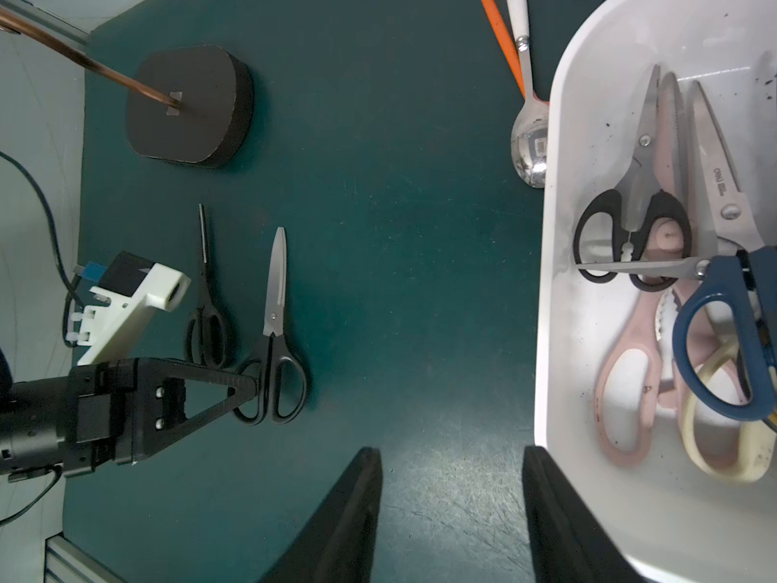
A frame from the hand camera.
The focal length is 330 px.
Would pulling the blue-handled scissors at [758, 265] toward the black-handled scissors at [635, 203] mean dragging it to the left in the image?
yes

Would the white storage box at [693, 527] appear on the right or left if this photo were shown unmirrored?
right

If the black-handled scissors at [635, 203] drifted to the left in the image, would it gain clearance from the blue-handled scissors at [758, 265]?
yes

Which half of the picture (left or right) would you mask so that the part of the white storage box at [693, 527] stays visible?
left

